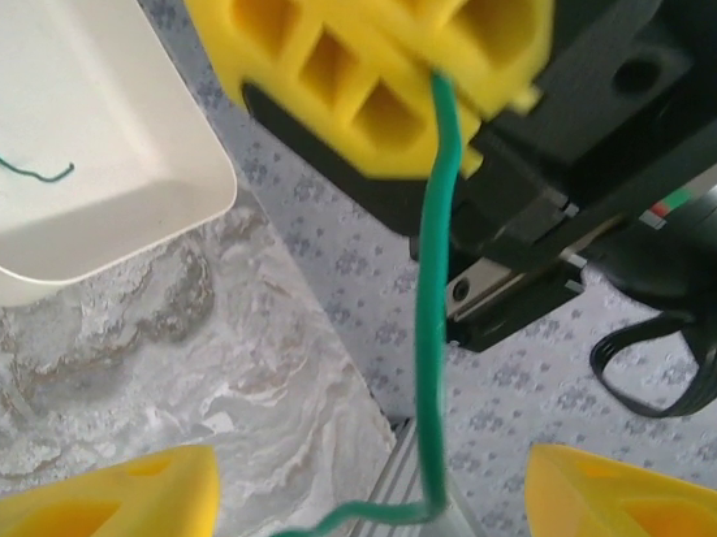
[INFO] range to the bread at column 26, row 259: No bread visible.
[INFO] tray position in the image: column 150, row 196
[INFO] the spot at pixel column 184, row 333 ↔ the spot at pixel column 224, row 64 distance: 43 centimetres.
